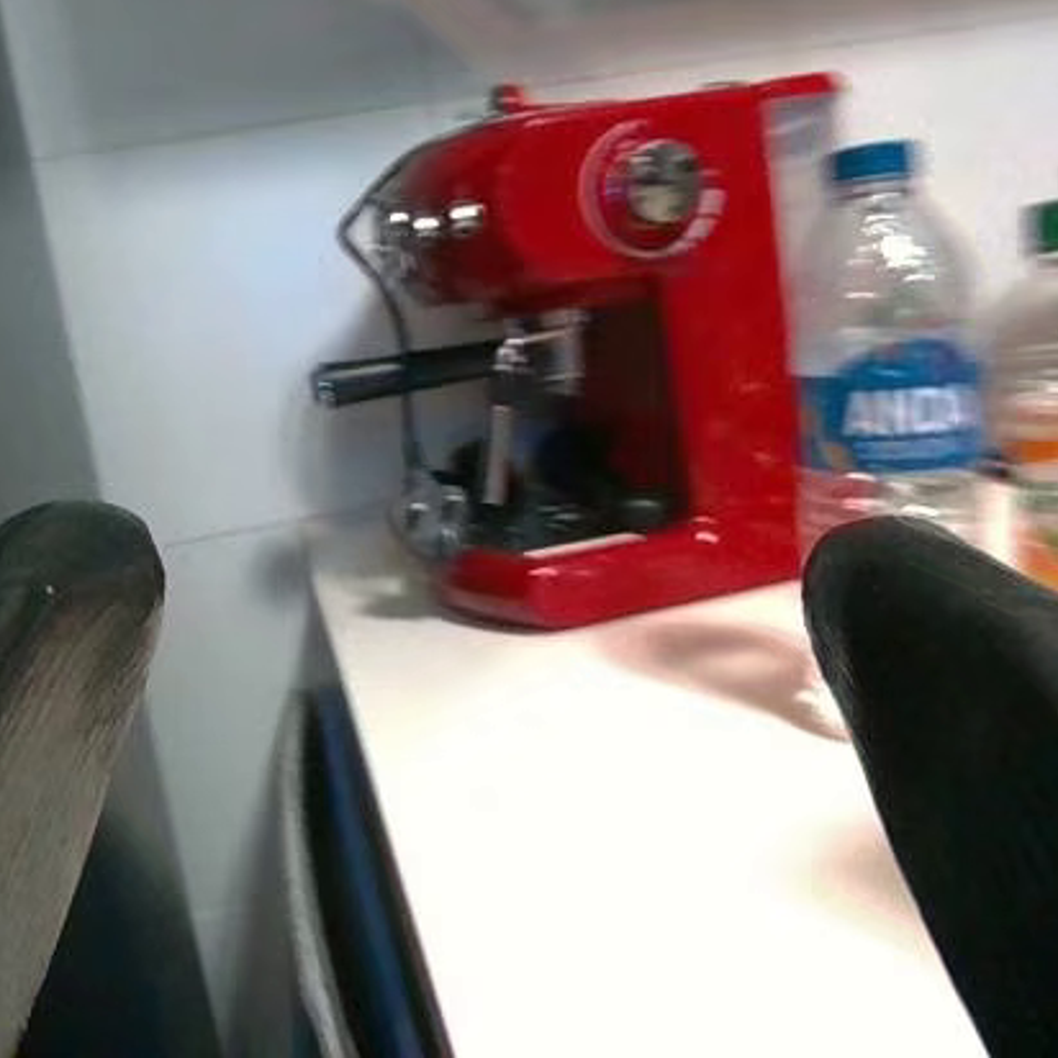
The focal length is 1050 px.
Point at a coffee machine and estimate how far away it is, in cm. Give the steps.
Location: (609, 229)
Opposite edges: (543, 624), (585, 105)
Apparent span = √((585 − 543)² + (624 − 105)²) = 521 px
True span ≈ 26.9 cm
Depth = focal length × true span / apparent span = 1050 × 26.9 / 521 = 54.2 cm
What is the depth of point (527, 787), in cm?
38.9
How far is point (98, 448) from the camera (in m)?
0.72
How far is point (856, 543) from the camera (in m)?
0.10
